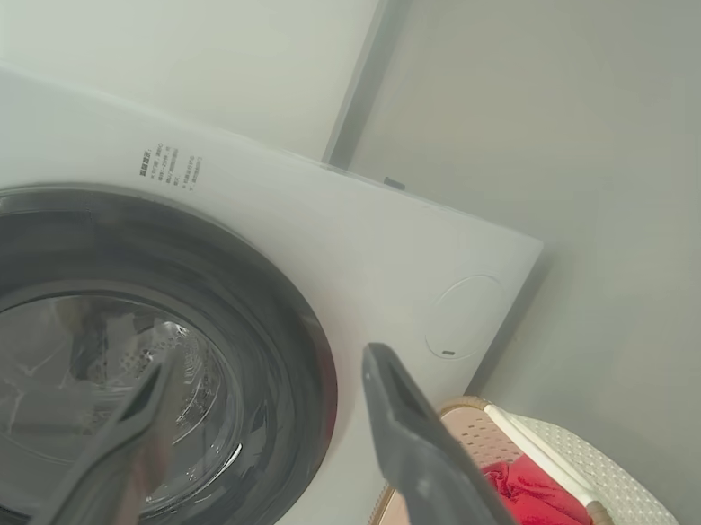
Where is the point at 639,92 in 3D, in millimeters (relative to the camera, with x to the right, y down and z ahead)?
(263, -155, 475)

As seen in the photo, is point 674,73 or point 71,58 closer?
point 674,73

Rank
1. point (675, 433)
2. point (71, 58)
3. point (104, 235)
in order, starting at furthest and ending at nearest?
point (71, 58), point (675, 433), point (104, 235)

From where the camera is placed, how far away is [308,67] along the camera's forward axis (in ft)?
3.110

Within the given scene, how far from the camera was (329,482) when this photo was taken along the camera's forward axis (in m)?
0.549

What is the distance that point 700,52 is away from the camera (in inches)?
16.79

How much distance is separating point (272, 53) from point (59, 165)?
0.692m

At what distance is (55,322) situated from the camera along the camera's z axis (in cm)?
37.5

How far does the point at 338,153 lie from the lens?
3.413ft

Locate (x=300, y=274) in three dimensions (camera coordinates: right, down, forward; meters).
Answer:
(-0.049, 0.011, 0.430)

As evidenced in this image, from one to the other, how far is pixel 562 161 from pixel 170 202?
43.3 centimetres

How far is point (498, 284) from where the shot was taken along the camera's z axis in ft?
1.859

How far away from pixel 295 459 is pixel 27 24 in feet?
2.733

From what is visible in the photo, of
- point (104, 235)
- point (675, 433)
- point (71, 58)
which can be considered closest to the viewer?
point (104, 235)

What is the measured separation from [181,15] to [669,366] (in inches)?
34.86

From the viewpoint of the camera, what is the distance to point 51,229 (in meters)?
0.283

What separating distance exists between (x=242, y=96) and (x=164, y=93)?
15.4 cm

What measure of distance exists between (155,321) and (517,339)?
44.7 cm

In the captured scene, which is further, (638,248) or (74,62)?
(74,62)

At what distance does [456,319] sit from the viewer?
555 millimetres

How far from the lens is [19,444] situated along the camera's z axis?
0.380 metres

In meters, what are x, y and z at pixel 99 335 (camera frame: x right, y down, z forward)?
(-0.251, 0.071, 0.403)

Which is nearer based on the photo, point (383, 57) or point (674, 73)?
point (674, 73)
